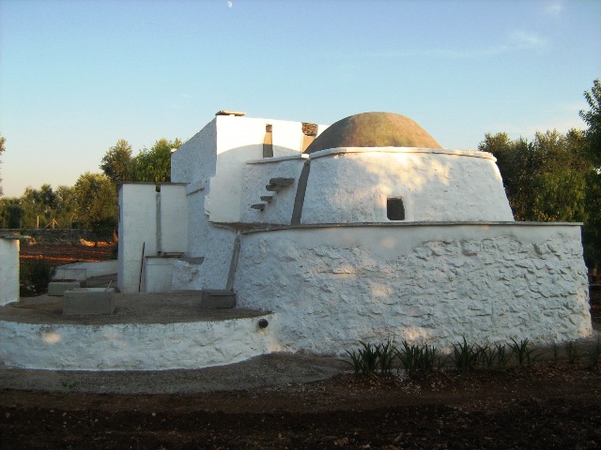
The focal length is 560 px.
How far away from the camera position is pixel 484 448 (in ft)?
17.5

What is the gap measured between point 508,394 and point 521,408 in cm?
66

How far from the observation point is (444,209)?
10711mm

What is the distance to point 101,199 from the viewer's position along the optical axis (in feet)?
118

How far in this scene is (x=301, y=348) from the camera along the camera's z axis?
28.6 ft

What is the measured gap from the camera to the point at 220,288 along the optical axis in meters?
12.4

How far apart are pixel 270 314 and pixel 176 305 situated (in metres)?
2.39

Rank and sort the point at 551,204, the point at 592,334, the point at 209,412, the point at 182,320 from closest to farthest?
the point at 209,412, the point at 182,320, the point at 592,334, the point at 551,204

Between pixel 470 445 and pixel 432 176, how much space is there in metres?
6.33

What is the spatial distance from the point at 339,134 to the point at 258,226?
293 cm

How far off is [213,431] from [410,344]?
156 inches

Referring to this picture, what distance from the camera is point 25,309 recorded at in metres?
9.49

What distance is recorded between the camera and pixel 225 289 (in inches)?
432

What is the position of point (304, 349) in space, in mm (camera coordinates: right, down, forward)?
(66, 1951, 8719)

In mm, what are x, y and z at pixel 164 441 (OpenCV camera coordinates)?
(-1324, 2112, 5426)

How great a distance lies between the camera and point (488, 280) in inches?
355

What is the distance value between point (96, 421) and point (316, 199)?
6.08m

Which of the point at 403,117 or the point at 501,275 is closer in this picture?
the point at 501,275

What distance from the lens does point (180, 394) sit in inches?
279

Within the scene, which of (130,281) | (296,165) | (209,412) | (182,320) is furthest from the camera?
(130,281)

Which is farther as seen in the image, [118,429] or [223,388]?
[223,388]

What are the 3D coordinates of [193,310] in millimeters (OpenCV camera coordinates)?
(-1845, 1487, 9625)

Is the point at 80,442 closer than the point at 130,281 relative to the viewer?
Yes
